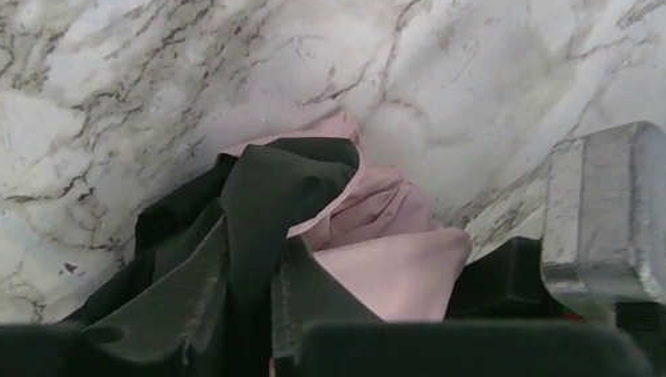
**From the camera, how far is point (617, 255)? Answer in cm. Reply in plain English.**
Point (617, 255) sits 12.3 cm from the camera.

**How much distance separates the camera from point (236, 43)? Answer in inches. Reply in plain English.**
The distance from the camera to point (236, 43) is 8.0 in.

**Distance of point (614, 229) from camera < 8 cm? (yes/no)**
no

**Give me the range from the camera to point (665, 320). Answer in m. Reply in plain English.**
Point (665, 320) appears at a camera distance of 0.122 m.

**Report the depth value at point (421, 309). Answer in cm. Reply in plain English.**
Relative to the camera, point (421, 309) sits at a depth of 19.0 cm.

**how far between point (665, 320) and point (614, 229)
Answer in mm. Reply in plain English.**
Measured in 3D, the distance from point (665, 320) to point (614, 229) is 20 mm.

